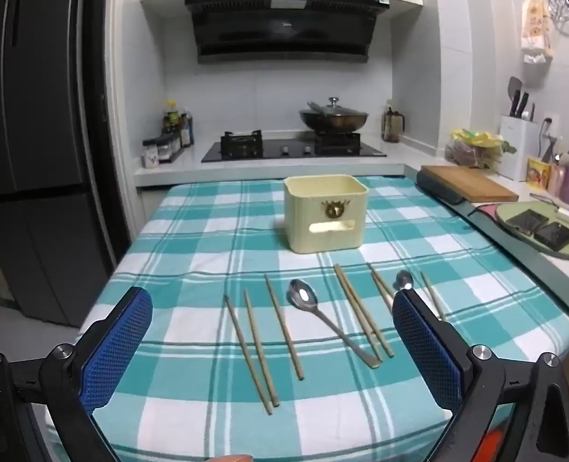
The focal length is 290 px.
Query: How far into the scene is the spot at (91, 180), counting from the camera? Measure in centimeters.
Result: 86.5
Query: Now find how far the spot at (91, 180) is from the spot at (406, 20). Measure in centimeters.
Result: 163.6
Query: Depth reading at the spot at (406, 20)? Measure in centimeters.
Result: 108.6
